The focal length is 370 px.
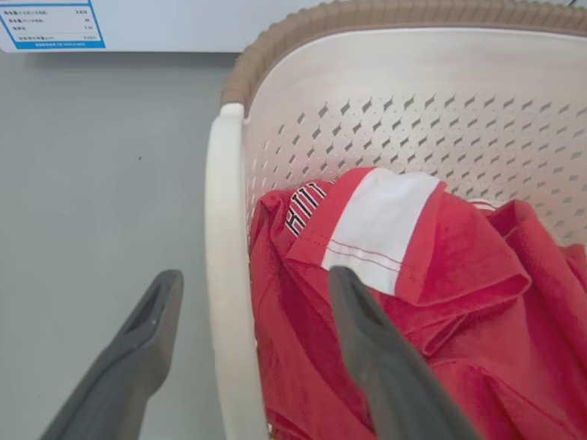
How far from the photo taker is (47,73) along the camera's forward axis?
12.06 inches

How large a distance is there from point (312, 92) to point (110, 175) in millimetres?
187

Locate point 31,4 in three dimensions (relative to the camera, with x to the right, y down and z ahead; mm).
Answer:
(-171, -142, 223)

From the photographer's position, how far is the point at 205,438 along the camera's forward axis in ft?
0.739

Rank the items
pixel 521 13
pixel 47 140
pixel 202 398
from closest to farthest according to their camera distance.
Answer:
pixel 521 13 < pixel 202 398 < pixel 47 140

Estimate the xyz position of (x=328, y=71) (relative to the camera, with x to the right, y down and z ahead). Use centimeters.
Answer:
(1.6, -7.1, 17.6)

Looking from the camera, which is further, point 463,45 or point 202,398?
point 202,398

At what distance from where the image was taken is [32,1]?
0.221m

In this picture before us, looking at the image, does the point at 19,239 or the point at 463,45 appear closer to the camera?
the point at 463,45

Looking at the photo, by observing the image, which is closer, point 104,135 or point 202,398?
point 202,398

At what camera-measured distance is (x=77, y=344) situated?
23.4cm

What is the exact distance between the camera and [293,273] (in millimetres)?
198

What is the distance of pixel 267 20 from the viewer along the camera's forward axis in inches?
10.20

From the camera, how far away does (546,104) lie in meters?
0.208

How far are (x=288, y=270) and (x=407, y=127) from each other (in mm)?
105

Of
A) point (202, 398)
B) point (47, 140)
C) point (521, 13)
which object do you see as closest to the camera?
point (521, 13)

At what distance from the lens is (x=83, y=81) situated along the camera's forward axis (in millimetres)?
307

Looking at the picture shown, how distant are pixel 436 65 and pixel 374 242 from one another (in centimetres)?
9.4

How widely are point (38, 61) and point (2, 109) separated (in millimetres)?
55

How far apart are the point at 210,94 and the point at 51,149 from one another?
0.140 m

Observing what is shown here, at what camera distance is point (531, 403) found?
0.564ft

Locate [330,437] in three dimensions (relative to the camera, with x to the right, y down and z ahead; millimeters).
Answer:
(17, 100, 170)

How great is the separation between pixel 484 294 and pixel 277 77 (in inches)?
5.63
